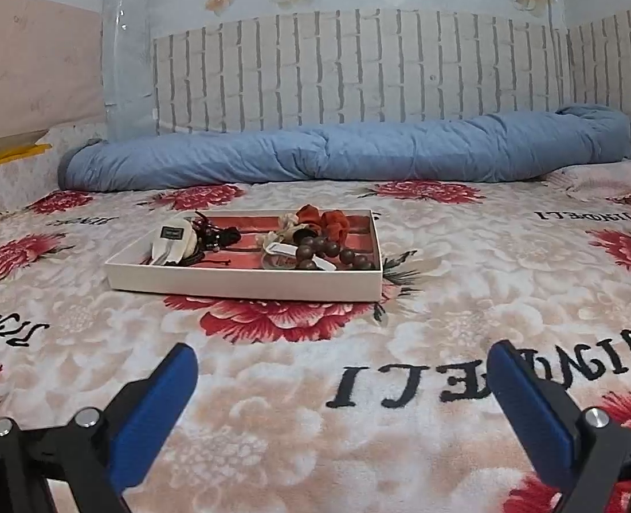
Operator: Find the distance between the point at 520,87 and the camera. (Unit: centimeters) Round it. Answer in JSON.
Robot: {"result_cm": 115}
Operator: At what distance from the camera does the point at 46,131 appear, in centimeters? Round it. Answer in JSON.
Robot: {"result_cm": 96}
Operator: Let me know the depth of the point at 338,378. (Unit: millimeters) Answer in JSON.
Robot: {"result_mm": 249}
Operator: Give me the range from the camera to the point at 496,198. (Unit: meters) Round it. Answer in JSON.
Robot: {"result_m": 0.73}
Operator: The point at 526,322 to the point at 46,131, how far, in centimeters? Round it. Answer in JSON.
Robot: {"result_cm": 147}
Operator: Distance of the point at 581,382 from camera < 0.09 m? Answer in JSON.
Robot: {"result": false}
